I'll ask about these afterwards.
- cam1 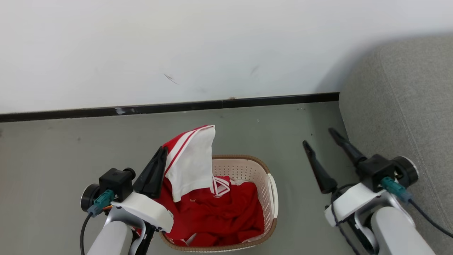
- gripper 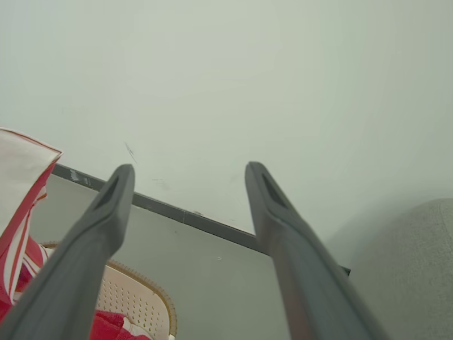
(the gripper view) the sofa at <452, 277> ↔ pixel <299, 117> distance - 275 mm.
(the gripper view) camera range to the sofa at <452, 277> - 323 mm.
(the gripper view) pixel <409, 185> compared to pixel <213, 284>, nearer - Pixel <409, 185>.
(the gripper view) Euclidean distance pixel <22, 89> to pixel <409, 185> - 837 mm.
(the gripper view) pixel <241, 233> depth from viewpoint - 680 mm.
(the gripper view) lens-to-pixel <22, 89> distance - 618 mm.
